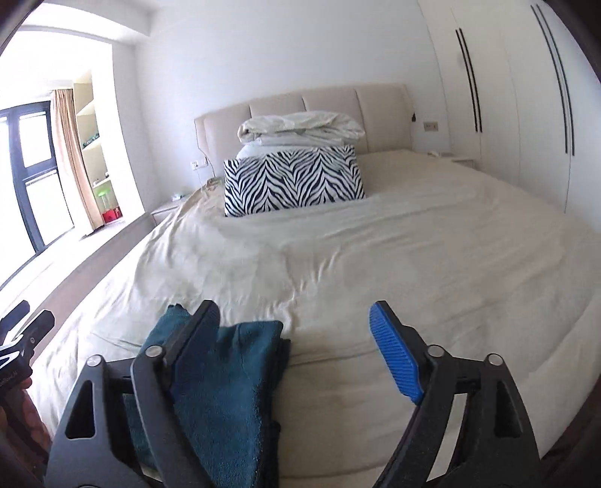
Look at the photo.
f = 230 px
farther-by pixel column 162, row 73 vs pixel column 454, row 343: 1.54m
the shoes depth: shoes not visible
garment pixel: column 222, row 382
